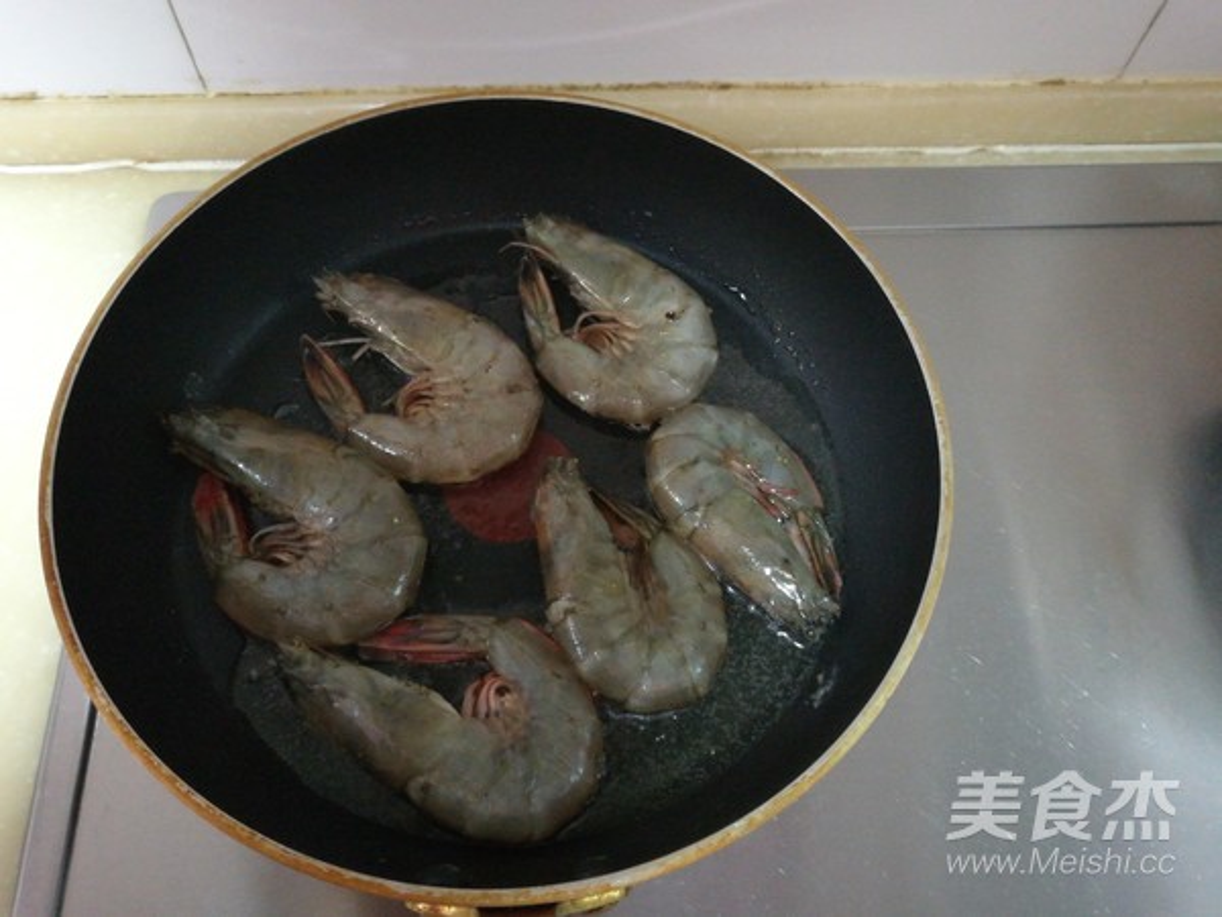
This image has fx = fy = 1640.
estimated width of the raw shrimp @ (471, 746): 0.063 m
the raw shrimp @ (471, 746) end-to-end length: 0.101 m
